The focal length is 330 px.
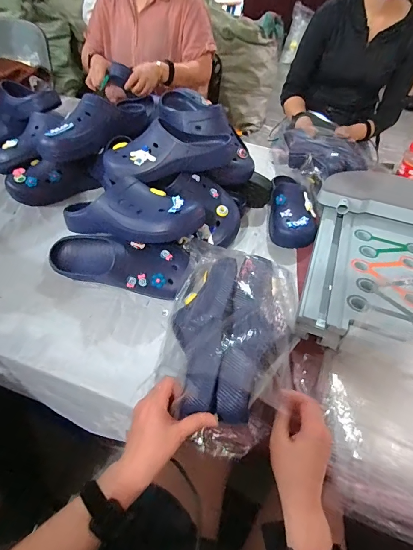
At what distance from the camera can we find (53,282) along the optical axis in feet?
2.19

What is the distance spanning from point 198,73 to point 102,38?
0.44 metres

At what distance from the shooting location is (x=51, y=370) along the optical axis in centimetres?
53.6

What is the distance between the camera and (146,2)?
48.59 inches

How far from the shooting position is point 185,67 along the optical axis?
118.2 cm

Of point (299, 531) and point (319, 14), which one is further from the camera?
point (319, 14)

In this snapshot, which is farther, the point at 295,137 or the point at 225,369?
the point at 295,137

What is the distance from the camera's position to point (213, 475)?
0.57 meters

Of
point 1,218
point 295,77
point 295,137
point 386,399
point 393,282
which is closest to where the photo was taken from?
point 386,399

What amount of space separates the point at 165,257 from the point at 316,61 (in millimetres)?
1074

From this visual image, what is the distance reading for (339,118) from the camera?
1302 mm

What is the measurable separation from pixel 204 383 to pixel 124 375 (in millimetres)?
167

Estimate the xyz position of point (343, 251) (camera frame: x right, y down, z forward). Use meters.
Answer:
(0.290, -0.049, 0.702)

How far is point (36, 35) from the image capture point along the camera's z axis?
1.59m

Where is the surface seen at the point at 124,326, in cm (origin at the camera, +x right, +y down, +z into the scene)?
(-15.0, 9.3, 60.8)

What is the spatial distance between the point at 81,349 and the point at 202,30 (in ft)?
4.04

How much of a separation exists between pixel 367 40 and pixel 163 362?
1.28m

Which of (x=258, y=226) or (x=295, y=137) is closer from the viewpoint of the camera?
(x=258, y=226)

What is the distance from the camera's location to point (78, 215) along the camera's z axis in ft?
2.14

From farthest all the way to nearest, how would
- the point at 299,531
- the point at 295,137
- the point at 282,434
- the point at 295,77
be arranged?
the point at 295,77
the point at 295,137
the point at 282,434
the point at 299,531

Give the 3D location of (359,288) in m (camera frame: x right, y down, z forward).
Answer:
(0.288, 0.025, 0.627)

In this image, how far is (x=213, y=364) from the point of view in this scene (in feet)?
1.48

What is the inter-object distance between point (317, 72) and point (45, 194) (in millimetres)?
1064
